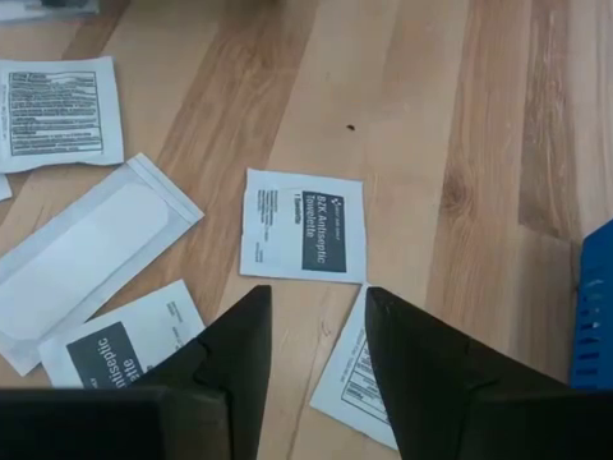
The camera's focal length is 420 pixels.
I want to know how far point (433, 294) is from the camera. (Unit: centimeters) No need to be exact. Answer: 19 centimetres
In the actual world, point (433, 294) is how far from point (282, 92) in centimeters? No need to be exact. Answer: 12 centimetres
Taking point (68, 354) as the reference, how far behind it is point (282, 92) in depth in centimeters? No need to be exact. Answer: 6 centimetres
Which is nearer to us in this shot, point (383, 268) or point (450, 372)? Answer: Point (450, 372)
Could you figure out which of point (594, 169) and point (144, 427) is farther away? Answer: Point (594, 169)
